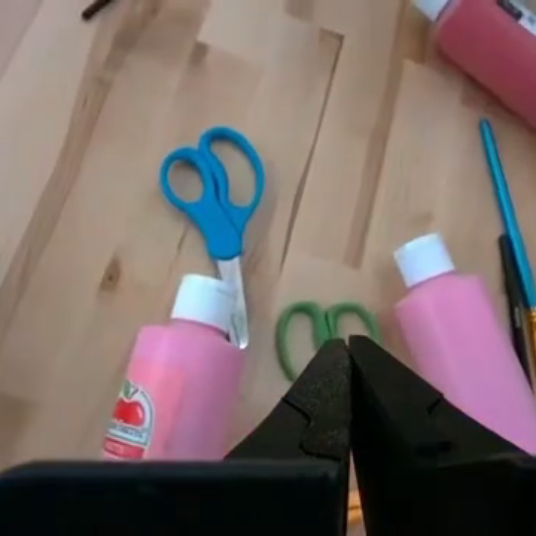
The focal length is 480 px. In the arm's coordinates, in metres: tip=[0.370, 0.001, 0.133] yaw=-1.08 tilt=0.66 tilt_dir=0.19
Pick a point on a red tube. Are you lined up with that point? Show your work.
Red tube: pixel (526, 75)
Going straight down, the gripper lands at: (258, 385)
Gap right in the picture ~ 0.161 m
Gap up in the picture ~ 0.187 m
Picture right, in the arm's axes = (cos(yaw), sin(yaw)) = (cos(-1.08), sin(-1.08)) = (0.471, -0.882)
Picture up, in the arm's axes = (-sin(yaw), cos(yaw)) = (0.882, 0.471)
Move = gap right * picture right + gap up * picture up = 0.161 * (0.471, -0.882) + 0.187 * (0.882, 0.471) = (0.241, -0.054) m
Target = tip + move = (0.370, 0.001) + (0.241, -0.054) = (0.611, -0.053) m
Distance to move = sqrt(0.241**2 + (-0.054)**2) = 0.247 m
Lined up (within 0.02 m)? 0.247 >= 0.02, so no
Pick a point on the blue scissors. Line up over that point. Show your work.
Blue scissors: pixel (215, 188)
Going straight down, the gripper lands at: (258, 385)
Gap right in the picture ~ -0.026 m
Gap up in the picture ~ 0.104 m
Picture right, in the arm's axes = (cos(yaw), sin(yaw)) = (cos(-1.08), sin(-1.08)) = (0.471, -0.882)
Picture up, in the arm's axes = (-sin(yaw), cos(yaw)) = (0.882, 0.471)
Move = gap right * picture right + gap up * picture up = -0.026 * (0.471, -0.882) + 0.104 * (0.882, 0.471) = (0.079, 0.072) m
Target = tip + move = (0.370, 0.001) + (0.079, 0.072) = (0.449, 0.073) m
Distance to move = sqrt(0.079**2 + 0.072**2) = 0.107 m
Already lined up (within 0.02 m)? 0.107 >= 0.02, so no
